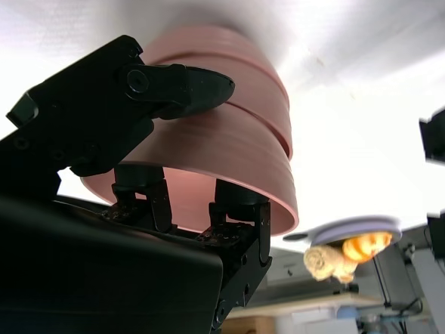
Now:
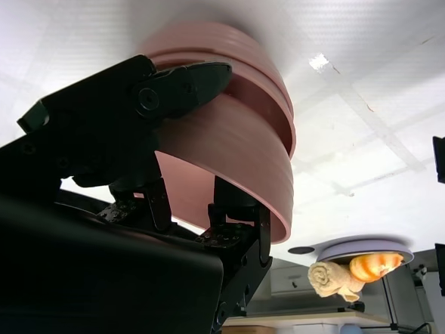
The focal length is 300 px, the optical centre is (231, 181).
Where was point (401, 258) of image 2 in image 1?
[390, 236]
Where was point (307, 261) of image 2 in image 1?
[301, 247]
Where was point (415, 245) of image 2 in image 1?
[403, 224]
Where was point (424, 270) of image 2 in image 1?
[412, 248]
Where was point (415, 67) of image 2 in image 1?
[392, 55]
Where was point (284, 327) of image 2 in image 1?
[283, 315]
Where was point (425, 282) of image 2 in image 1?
[414, 261]
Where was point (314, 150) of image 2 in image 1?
[303, 139]
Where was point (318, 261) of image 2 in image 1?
[312, 245]
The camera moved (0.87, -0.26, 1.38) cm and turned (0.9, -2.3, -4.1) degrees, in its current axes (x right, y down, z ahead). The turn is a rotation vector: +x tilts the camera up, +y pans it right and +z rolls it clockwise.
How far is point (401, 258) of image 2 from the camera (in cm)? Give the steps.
Same point in image 1: (390, 236)
Lens distortion: small
With the camera's turn undone = (390, 236) rotated by (-0.9, 2.3, 4.1) degrees = (402, 254)
Disparity in y = 254 - 258 = -4 px, too small to triangulate
Depth ~ 55.8 cm
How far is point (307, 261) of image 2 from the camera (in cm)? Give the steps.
Same point in image 1: (301, 247)
Lens distortion: small
With the camera's turn undone = (301, 247) rotated by (-0.9, 2.3, 4.1) degrees = (309, 258)
Disparity in y = 258 - 261 = -3 px, too small to triangulate
Depth ~ 68.1 cm
